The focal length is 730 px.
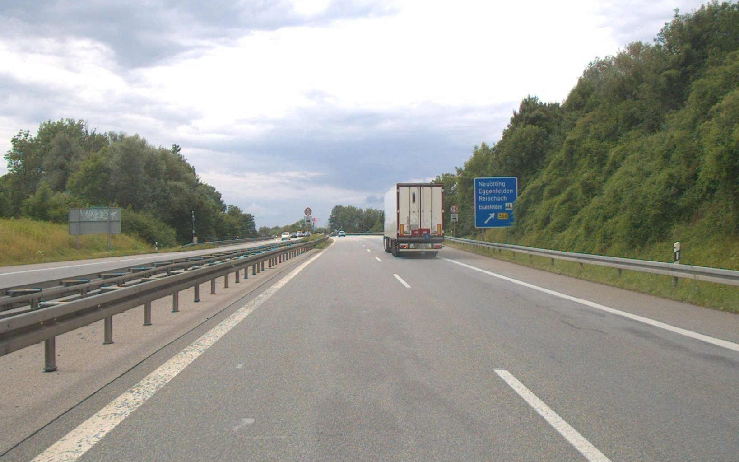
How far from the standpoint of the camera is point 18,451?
4980mm

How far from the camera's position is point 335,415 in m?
6.04

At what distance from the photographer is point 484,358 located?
900 cm

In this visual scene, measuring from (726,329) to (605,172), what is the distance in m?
34.8

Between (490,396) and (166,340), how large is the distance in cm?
511

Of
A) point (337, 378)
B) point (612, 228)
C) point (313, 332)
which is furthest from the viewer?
point (612, 228)

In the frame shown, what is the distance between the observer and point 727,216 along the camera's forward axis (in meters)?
26.7

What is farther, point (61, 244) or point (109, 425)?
point (61, 244)

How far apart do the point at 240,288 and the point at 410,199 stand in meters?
20.5

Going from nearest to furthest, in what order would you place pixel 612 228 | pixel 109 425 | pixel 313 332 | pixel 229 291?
pixel 109 425
pixel 313 332
pixel 229 291
pixel 612 228

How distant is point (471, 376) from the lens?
783 cm

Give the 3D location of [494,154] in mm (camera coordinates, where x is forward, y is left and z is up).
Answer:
(70716, -12164, 7092)

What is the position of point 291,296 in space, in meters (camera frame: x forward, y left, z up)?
(17.02, 1.81, -1.47)

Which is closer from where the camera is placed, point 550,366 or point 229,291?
point 550,366

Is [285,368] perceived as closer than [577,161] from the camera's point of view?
Yes

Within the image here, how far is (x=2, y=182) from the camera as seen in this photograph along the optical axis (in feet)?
187

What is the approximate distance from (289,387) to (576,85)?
226ft

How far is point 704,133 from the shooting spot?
27.2 m

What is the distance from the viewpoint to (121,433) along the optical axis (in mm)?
5594

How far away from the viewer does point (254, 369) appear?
8.07m

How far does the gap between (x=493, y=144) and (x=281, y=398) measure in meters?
66.9

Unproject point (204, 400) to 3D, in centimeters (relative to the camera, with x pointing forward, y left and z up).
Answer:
(657, 149, -146)

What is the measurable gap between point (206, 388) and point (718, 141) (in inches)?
924
